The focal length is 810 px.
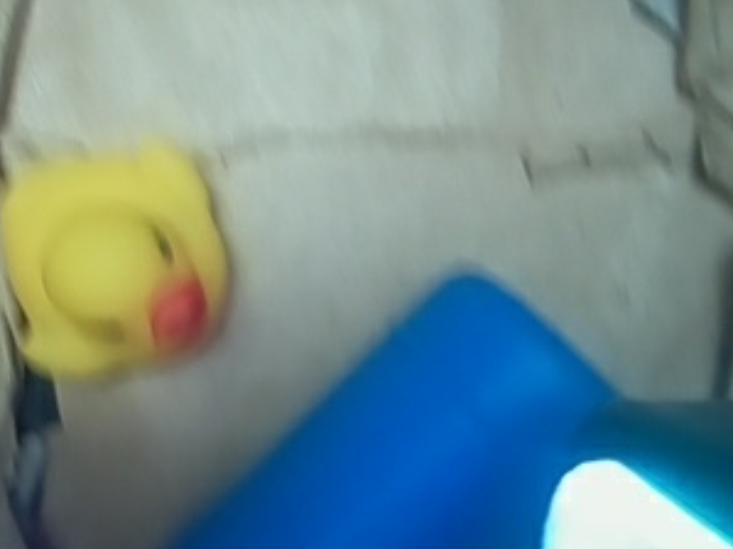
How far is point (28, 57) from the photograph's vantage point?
0.120 metres

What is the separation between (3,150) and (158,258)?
0.038 m

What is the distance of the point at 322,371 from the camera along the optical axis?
12.5cm

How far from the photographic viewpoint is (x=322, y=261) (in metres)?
0.125

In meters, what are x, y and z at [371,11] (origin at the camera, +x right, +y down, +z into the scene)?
(0.001, -0.040, 0.123)

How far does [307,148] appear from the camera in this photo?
4.85 inches

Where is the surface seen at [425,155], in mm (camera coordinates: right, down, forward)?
(9, -18, 125)

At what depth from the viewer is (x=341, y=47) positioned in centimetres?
12.3

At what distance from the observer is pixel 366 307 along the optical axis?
0.125 meters

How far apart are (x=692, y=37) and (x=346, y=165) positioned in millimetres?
54

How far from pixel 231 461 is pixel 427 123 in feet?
0.195

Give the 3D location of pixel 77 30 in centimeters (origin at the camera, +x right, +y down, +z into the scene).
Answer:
(-4.5, -3.8, 12.0)

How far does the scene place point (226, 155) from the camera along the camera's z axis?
0.401 ft

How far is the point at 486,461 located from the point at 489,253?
1.33 inches

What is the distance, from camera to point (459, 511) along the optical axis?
104 millimetres

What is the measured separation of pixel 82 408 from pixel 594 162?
8.6cm

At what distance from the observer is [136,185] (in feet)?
0.357

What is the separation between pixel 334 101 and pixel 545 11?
0.034 meters
